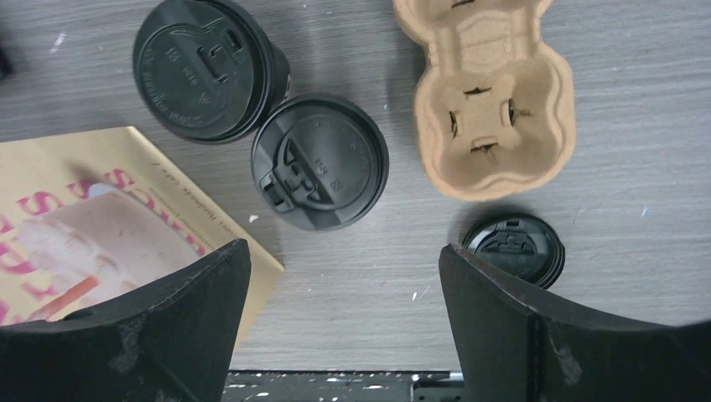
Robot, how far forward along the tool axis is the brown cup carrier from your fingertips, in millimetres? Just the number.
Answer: 162
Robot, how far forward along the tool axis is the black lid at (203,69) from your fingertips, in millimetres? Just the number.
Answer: 120
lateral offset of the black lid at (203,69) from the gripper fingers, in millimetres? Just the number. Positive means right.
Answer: -85
